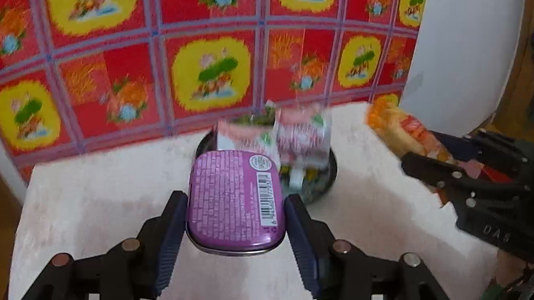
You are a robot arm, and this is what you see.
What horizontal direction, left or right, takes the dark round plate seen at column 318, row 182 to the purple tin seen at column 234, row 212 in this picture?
left
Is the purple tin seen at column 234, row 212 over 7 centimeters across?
No.
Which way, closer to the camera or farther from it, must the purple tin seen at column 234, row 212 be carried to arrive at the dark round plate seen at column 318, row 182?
farther
